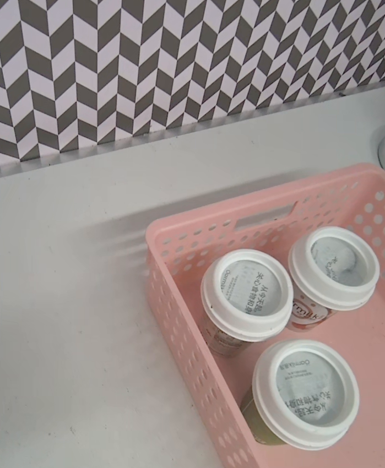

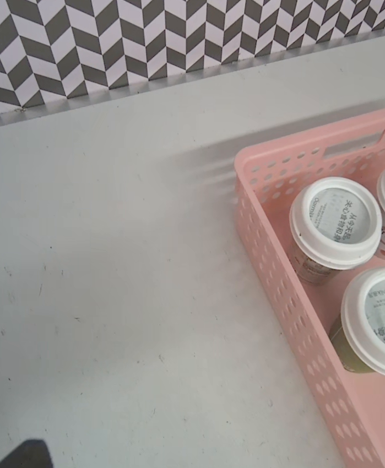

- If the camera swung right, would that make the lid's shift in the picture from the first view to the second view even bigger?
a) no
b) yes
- a) no
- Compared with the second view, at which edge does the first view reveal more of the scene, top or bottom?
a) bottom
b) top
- b) top
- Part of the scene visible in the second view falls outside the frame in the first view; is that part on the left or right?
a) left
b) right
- a) left
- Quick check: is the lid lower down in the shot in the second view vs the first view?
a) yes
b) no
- b) no
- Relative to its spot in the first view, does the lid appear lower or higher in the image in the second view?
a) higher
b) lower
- a) higher
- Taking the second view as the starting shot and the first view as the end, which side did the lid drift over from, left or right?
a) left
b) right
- b) right
